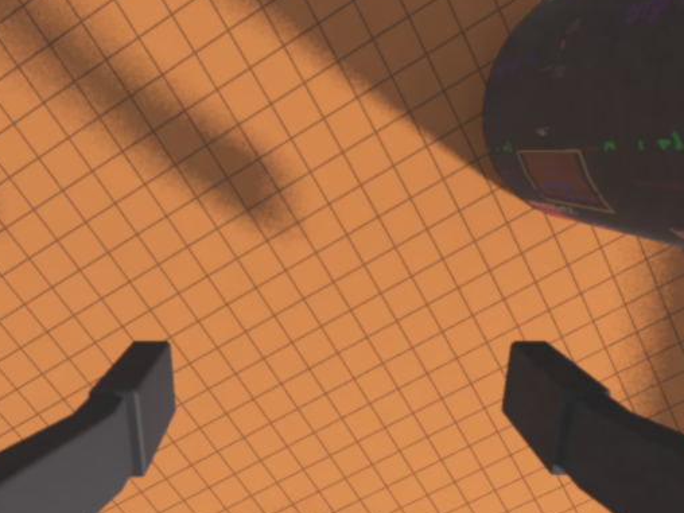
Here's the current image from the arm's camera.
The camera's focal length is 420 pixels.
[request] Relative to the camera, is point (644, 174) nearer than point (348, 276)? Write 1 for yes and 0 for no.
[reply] 1
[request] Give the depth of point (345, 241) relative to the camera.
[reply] 0.135 m
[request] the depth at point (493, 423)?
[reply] 0.155 m
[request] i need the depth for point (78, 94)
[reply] 0.117 m
